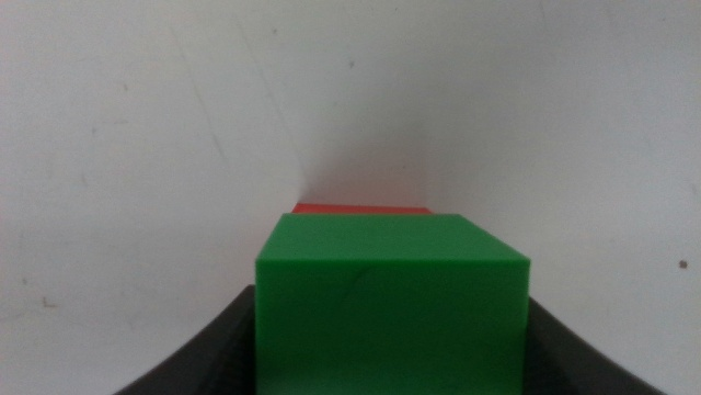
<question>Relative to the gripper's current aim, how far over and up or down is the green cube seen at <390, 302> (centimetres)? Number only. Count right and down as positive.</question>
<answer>(0.1, -1.8)</answer>
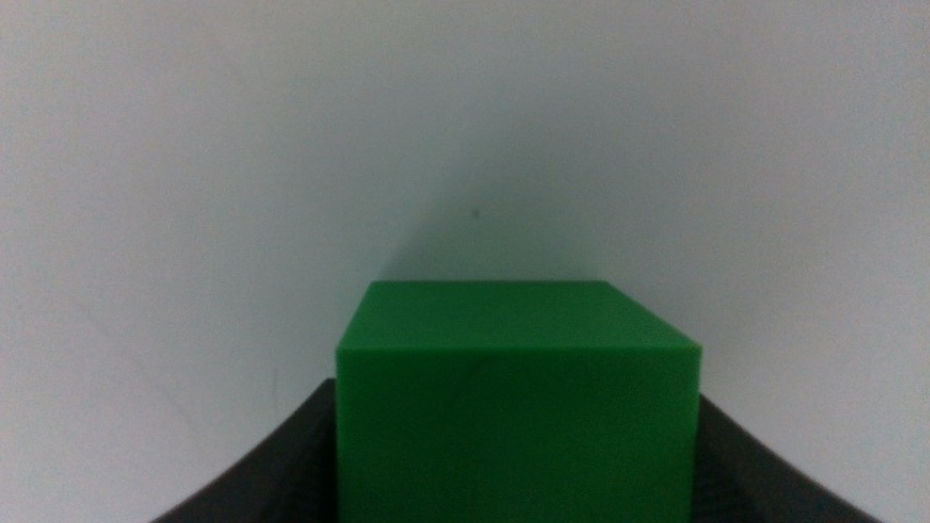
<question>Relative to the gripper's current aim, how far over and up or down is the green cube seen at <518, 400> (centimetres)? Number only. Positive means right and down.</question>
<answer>(0.1, -1.8)</answer>
